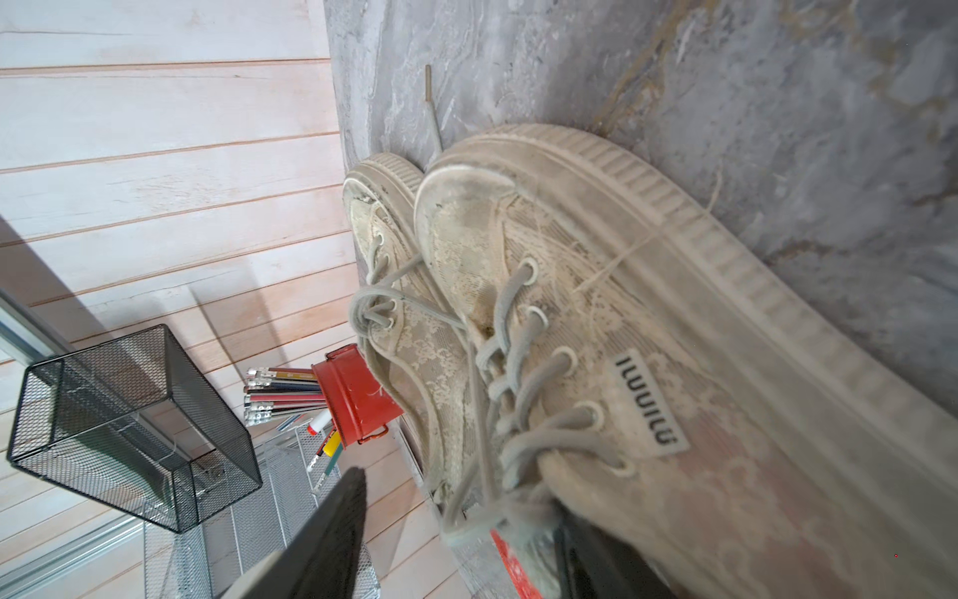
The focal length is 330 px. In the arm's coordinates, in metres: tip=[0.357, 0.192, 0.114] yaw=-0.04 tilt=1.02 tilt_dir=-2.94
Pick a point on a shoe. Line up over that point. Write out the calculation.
Shoe: pixel (690, 410)
Going straight down, the gripper lands at: (504, 456)
Gap right in the picture ≈ 0.026 m
Gap up in the picture ≈ 0.025 m
Picture right, in the arm's axes = (cos(yaw), sin(yaw)) = (cos(-0.04), sin(-0.04)) = (0.999, -0.040)
Picture up, in the arm's axes = (-sin(yaw), cos(yaw)) = (0.040, 0.999)
Move = gap right × picture right + gap up × picture up = 0.026 × (0.999, -0.040) + 0.025 × (0.040, 0.999) = (0.027, 0.024) m
New position = tip + move = (0.357, 0.192) + (0.027, 0.024) = (0.384, 0.216) m
Distance to move = √(0.027² + 0.024²) = 0.036 m
Lined up before the move (within 0.02 m)? 0.036 ≥ 0.02, so no
